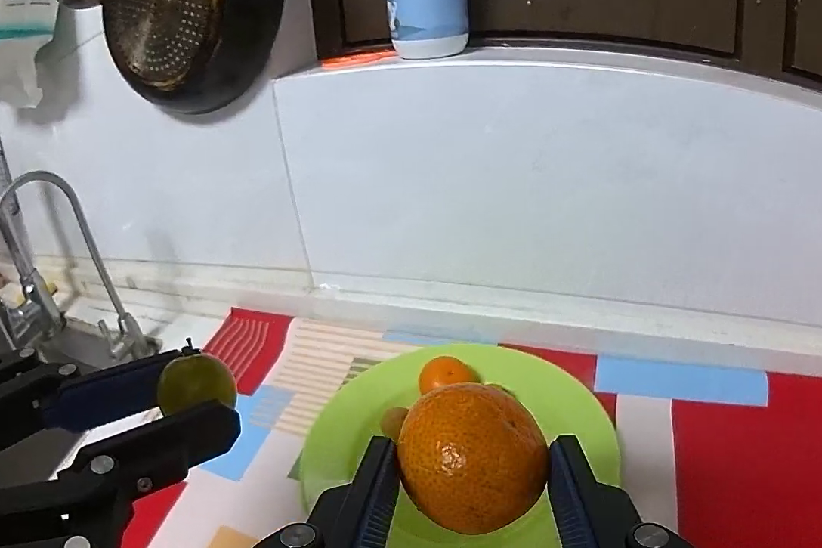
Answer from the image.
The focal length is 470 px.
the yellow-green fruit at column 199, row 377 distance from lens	4.9 inches
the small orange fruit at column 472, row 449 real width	1.5 inches
